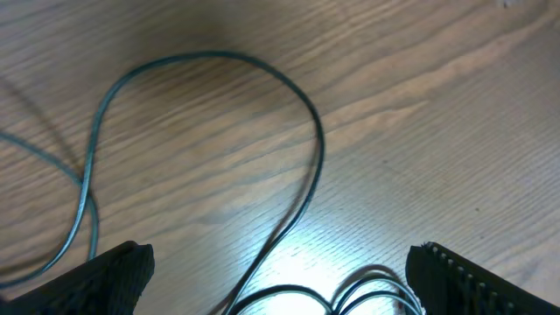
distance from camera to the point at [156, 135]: 20.9 cm
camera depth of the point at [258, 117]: 21.9 cm
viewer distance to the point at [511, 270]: 25.5 cm
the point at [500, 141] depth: 24.7 cm
